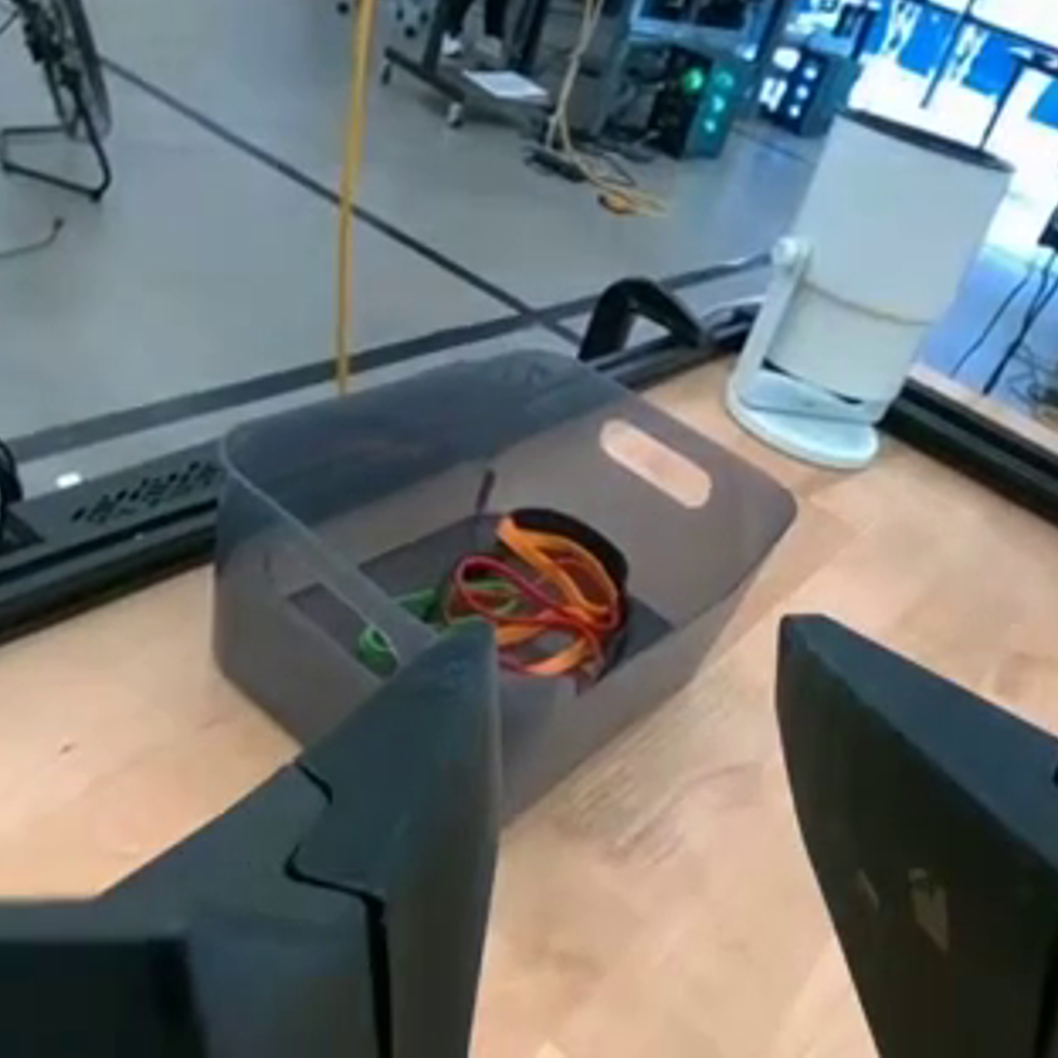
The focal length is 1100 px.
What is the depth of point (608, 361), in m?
0.669
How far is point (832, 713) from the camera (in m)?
0.090
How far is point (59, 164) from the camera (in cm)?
292.5
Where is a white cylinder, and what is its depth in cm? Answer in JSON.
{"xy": [903, 205], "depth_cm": 58.9}
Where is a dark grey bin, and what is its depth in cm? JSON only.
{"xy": [374, 476], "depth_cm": 42.8}
